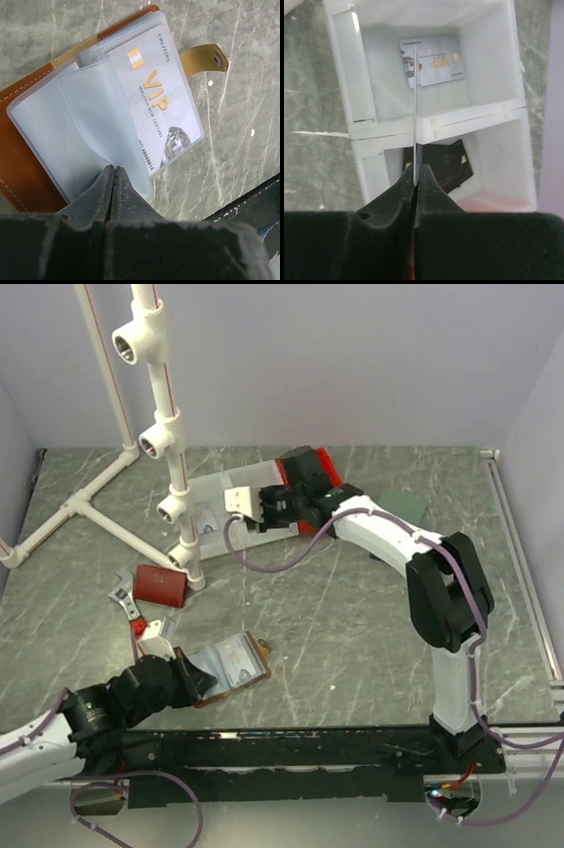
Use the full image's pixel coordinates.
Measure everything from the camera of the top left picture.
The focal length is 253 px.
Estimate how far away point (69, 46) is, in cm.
14.7
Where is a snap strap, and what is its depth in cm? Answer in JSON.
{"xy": [203, 57], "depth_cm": 19.2}
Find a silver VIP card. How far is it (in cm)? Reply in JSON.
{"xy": [163, 99], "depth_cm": 16.6}
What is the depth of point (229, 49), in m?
0.255
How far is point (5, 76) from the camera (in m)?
0.127
